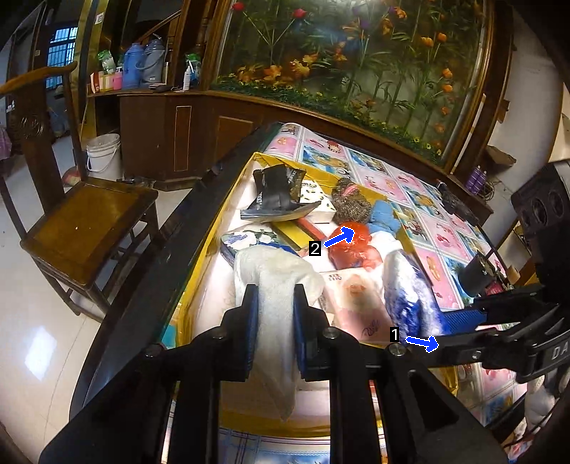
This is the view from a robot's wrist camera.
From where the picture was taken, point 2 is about 23.0 cm away.
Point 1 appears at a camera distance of 7.9 cm.
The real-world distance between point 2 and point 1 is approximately 16.2 cm.
